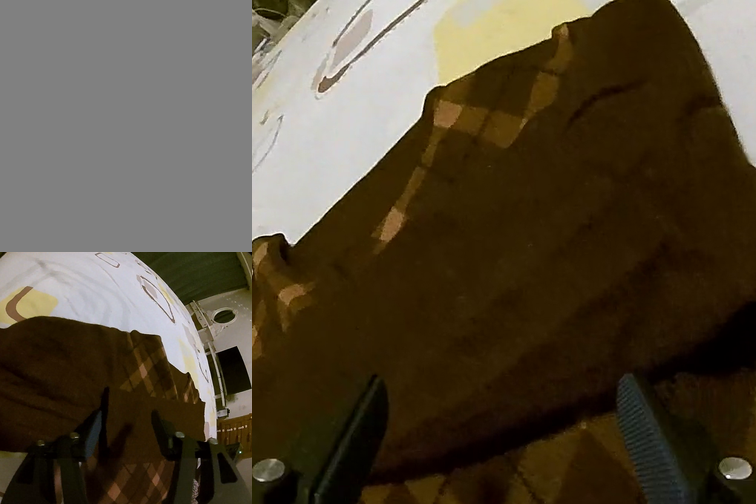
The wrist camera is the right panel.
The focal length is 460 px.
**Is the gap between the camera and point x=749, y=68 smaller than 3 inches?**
no

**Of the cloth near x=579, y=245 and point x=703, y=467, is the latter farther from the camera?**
no

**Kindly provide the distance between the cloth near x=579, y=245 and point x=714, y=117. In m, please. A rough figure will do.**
Just about 0.07 meters.

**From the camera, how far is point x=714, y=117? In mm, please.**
142 millimeters from the camera.

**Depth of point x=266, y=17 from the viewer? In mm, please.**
Roughly 2151 millimeters.

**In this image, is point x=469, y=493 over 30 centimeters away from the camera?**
no

